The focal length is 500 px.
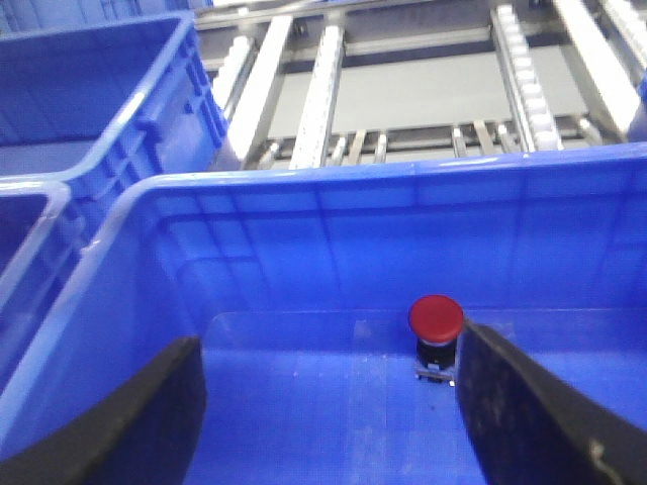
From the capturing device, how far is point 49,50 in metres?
0.67

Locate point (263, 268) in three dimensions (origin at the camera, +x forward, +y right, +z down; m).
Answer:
(0.423, -0.048, 0.032)

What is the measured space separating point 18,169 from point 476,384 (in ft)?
2.60

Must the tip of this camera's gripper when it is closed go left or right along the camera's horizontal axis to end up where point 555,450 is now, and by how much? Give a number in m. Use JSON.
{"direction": "right", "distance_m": 0.031}

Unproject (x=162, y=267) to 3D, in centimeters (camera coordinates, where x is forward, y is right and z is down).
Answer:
(40.0, -12.7, 2.9)

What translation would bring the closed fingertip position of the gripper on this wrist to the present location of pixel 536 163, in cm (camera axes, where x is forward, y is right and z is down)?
(20.3, 13.5, -7.5)

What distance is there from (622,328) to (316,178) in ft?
0.90

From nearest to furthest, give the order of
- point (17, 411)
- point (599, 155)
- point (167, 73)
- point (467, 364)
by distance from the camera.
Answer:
point (467, 364) → point (17, 411) → point (599, 155) → point (167, 73)

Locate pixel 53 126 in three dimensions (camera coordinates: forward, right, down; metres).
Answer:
(0.754, -0.401, -0.156)

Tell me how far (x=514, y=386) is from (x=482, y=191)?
0.874 ft

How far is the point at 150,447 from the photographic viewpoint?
85 millimetres

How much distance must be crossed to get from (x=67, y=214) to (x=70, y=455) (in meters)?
0.35

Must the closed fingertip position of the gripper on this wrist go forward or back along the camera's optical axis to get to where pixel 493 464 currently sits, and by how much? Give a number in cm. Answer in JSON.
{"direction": "back", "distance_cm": 1.8}

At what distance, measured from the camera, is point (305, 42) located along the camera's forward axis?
0.97 metres

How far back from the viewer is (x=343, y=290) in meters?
0.43

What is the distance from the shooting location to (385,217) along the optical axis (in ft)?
1.19

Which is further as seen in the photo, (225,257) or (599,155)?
(225,257)

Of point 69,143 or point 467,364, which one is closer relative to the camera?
point 467,364

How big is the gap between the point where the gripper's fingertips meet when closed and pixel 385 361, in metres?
0.31

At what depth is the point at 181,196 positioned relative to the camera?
37.5cm

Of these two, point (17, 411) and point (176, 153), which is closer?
point (17, 411)

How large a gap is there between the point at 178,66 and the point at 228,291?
10.74 inches

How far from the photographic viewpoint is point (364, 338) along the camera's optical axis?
43.4 centimetres

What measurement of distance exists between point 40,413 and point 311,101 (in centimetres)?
59.0

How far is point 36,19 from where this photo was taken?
141.9 cm

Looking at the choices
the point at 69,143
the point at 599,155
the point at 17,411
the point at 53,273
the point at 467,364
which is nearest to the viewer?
the point at 467,364

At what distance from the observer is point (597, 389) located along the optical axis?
0.37 metres
